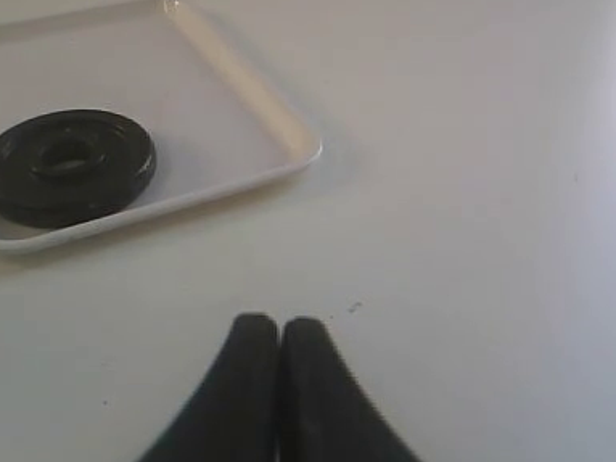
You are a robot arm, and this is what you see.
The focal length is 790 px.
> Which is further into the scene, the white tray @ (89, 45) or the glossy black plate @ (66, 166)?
Seen from the camera, of the white tray @ (89, 45) and the glossy black plate @ (66, 166) the further one is the white tray.
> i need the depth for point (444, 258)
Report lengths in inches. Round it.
Looking through the camera, point (444, 258) is about 15 inches away.
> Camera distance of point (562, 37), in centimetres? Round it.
Along the camera's viewing axis, point (562, 37) is 56 centimetres out.
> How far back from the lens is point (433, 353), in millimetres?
Seen from the camera, point (433, 353) lies at a depth of 341 millimetres.
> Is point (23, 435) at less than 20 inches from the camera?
Yep.
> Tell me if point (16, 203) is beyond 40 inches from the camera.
Nope.
